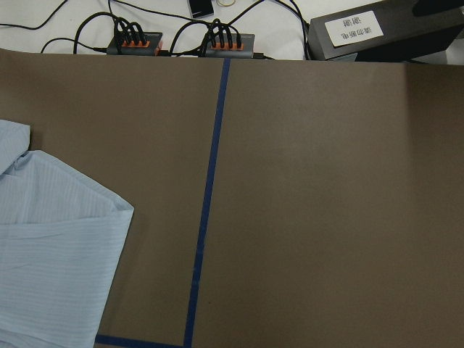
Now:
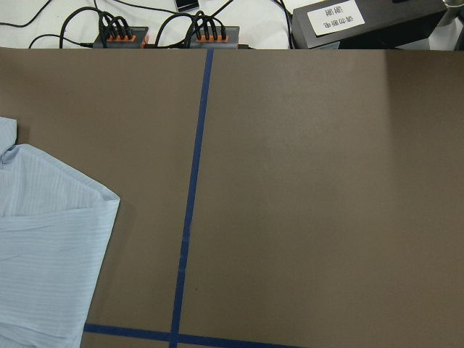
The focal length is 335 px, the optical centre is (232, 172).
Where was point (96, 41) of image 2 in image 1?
[110, 46]
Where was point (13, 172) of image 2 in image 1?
[25, 179]
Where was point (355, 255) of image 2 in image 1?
[372, 273]
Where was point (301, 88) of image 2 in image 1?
[319, 100]
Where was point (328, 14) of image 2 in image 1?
[345, 24]
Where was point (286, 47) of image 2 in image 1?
[302, 57]
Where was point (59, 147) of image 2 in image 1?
[72, 154]
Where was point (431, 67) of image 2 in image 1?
[451, 82]
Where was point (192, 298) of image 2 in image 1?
[205, 312]
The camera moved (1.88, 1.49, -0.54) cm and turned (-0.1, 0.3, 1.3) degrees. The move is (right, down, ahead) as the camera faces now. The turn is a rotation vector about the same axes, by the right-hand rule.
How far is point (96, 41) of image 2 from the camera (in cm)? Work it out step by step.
Same point in image 1: (110, 46)
Lens distortion: small
Without the rotation = (110, 46) rotated by (0.1, -0.3, -1.3) degrees = (105, 48)
Shift in x = 105 - 96 = 9 px, too small to triangulate
Depth by eye ≈ 62.2 cm
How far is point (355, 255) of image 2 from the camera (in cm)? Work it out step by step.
Same point in image 1: (372, 273)
Lens distortion: small
Without the rotation = (372, 273) rotated by (0.1, -0.3, -1.3) degrees = (372, 269)
Shift in x = 372 - 355 = 17 px
Pixels from centre = 372 - 232 = 140 px
Depth = (focal length × move right - pixels from centre × move ahead) / shift = (335 × 1.88 - 140 × (-0.54)) / 17 = (629.8 - (-75.6)) / 17 = 705.4 / 17 = 41.5 cm
